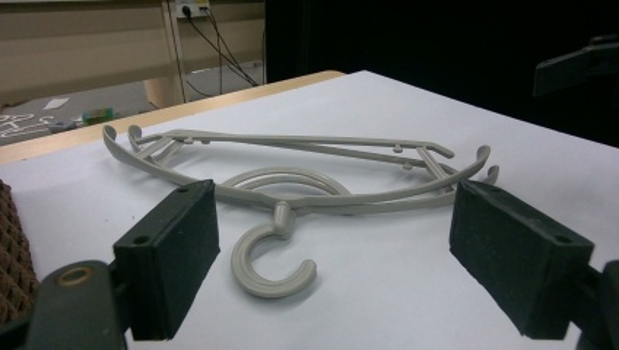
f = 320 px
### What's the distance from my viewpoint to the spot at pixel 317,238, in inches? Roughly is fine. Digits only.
11

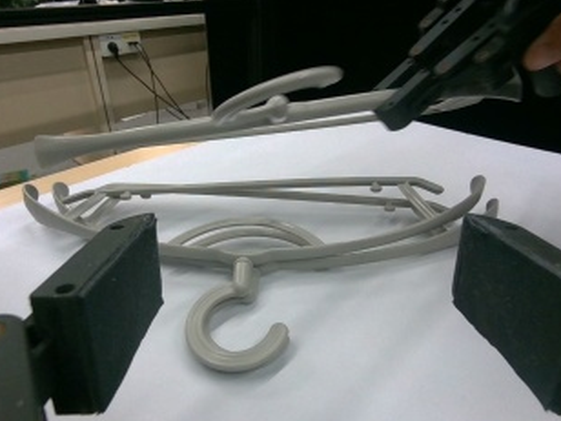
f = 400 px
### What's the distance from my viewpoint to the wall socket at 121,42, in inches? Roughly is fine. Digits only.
62

